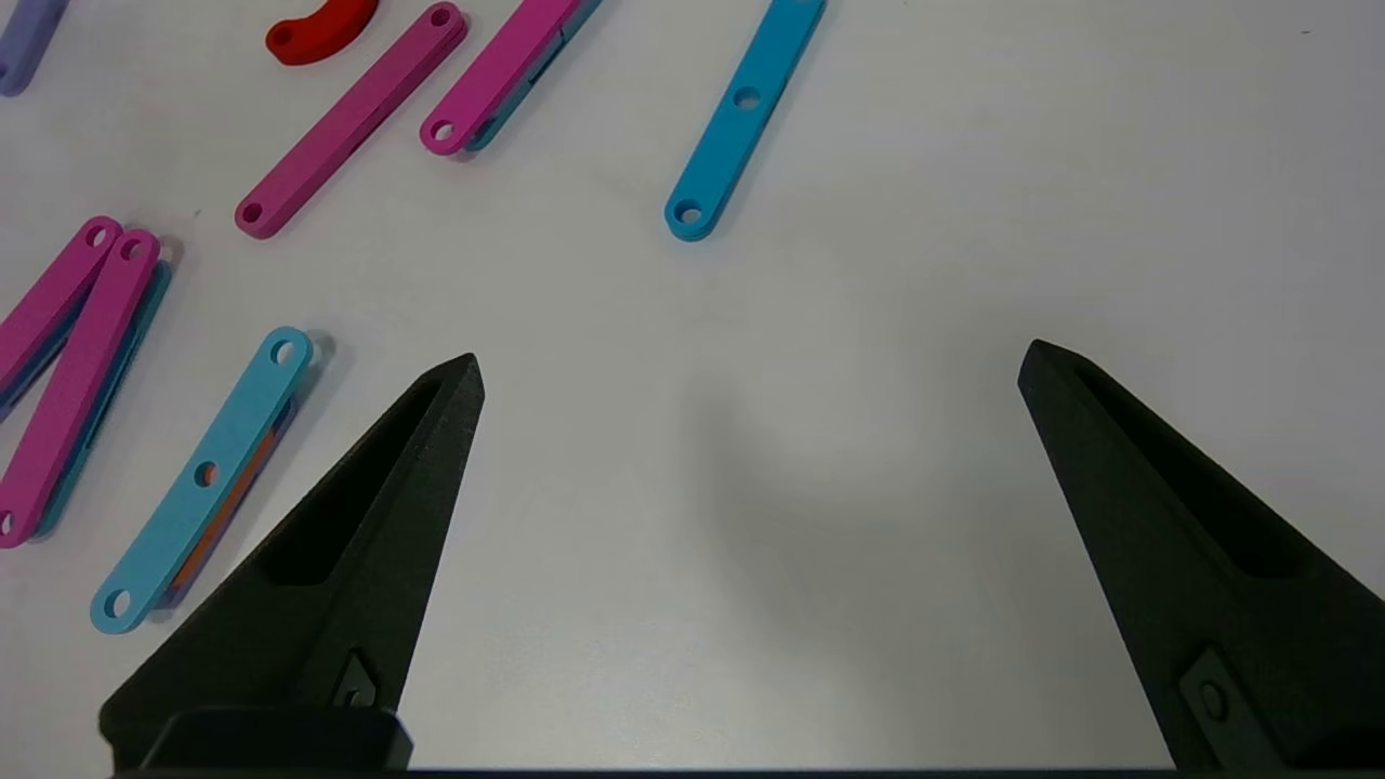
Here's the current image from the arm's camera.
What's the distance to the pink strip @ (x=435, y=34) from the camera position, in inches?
11.4

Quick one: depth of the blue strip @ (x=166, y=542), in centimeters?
24.1

